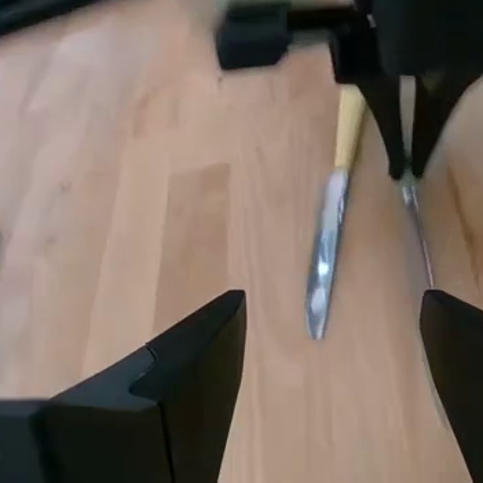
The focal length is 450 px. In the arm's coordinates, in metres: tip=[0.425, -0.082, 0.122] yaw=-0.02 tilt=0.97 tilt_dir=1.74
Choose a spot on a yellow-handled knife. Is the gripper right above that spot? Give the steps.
Yellow-handled knife: at (326, 249)
Going straight down, the gripper lands at: (388, 422)
Offset right in the picture ~ -0.024 m
Offset up in the picture ~ 0.097 m
Picture right, in the arm's axes = (cos(yaw), sin(yaw)) = (cos(-0.02), sin(-0.02)) = (1.000, -0.020)
Picture up, in the arm's axes = (-sin(yaw), cos(yaw)) = (0.020, 1.000)
Move = offset right * picture right + offset up * picture up = -0.024 * (1.000, -0.020) + 0.097 * (0.020, 1.000) = (-0.022, 0.097) m
Target = tip + move = (0.425, -0.082) + (-0.022, 0.097) = (0.403, 0.015) m
Distance to move = sqrt((-0.022)**2 + 0.097**2) = 0.099 m
Lined up (within 0.02 m)? 0.099 >= 0.02, so no
